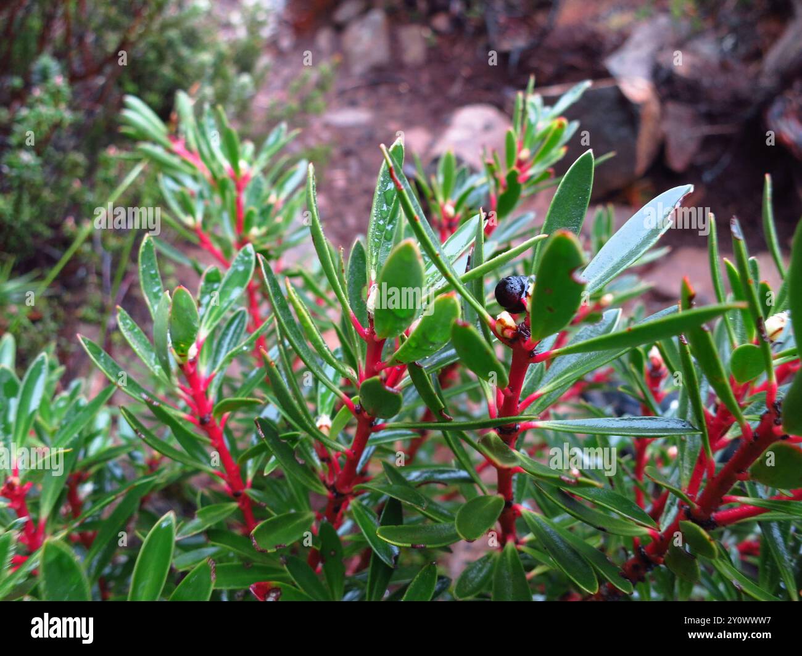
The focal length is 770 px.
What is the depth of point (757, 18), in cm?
78.9
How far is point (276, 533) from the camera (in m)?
0.21
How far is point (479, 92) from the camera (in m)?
0.90
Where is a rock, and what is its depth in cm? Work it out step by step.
Position in the image: (473, 133)
Opposite edges: (430, 155), (506, 115)
Apparent size = sqrt((506 - 430)**2 + (155 - 115)**2) = 86 px
Physical size ~ 8.4 cm
Distance = focal length * physical size / apparent size = 770 * 8.4 / 86 = 75.2 cm
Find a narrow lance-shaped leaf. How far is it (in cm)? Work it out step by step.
Position in the image: (647, 330)
Opposite edges: (545, 354), (740, 306)
Apparent size = sqrt((740 - 545)**2 + (354 - 306)**2) = 201 px
Physical size ~ 4.3 cm
Distance = focal length * physical size / apparent size = 770 * 4.3 / 201 = 16.5 cm
